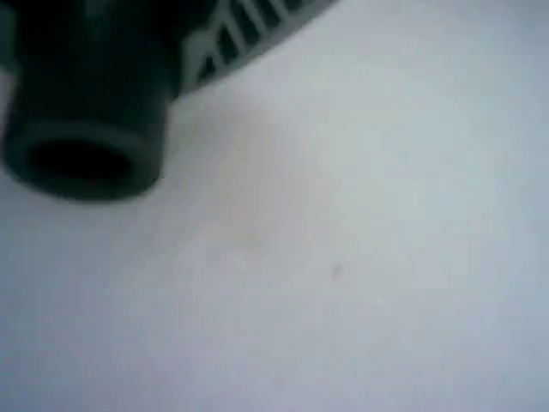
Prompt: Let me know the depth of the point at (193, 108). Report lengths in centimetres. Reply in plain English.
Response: From the lens, the point at (193, 108) is about 13.1 cm away.

